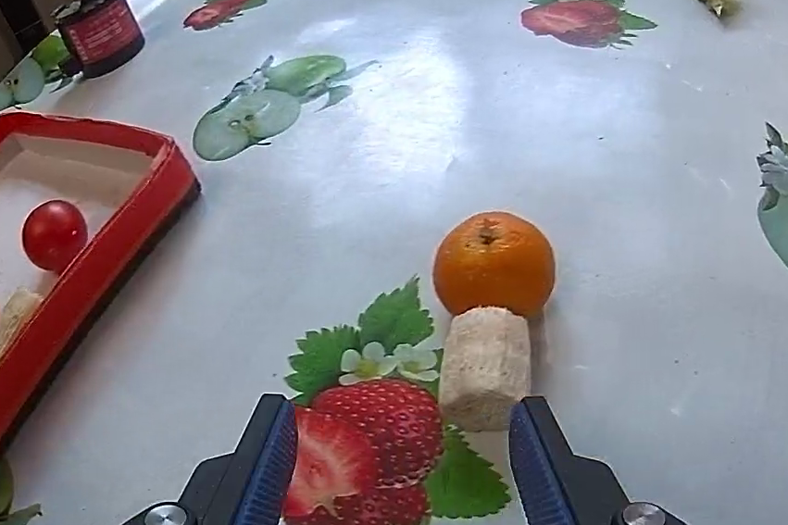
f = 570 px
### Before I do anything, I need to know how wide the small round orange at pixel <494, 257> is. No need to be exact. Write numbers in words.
Thirty-four millimetres.

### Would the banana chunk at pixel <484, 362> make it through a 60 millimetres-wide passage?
Yes.

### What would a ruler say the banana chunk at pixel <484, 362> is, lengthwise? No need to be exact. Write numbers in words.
Thirty-three millimetres.

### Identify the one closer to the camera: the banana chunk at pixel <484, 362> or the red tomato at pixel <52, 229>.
The banana chunk.

